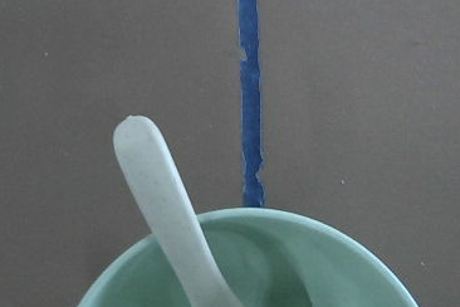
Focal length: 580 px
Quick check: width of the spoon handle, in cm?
1.8cm
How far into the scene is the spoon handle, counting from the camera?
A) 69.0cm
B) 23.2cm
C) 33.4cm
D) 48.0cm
B
